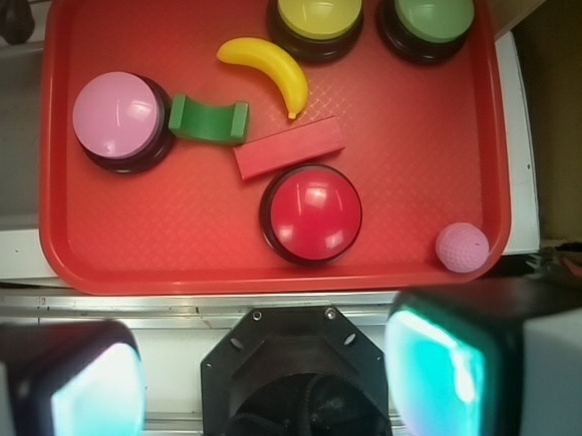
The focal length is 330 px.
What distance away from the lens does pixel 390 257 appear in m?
0.29

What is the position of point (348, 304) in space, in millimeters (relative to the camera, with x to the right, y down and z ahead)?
(50, 74, 286)

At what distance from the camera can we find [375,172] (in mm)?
294

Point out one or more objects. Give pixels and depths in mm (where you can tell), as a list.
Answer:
- banana [268, 68]
- yellow button [318, 6]: 263 mm
- red block [290, 146]: 274 mm
- red tray [113, 248]: 274 mm
- green arch [210, 119]: 272 mm
- red button [313, 211]: 259 mm

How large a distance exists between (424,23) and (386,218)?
16.5 centimetres

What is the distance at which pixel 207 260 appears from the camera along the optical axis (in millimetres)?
281

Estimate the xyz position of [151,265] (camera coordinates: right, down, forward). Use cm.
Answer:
(-12.1, 4.1, 27.7)

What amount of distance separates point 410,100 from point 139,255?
27.6 cm

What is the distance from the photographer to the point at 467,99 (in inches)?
12.06

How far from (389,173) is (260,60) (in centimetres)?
14.8

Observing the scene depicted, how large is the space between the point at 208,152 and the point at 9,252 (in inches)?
8.21

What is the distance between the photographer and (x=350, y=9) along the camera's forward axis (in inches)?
10.37

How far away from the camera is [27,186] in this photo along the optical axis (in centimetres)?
28.0

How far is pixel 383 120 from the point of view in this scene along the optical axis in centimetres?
29.8

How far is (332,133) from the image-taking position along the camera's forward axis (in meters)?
0.28
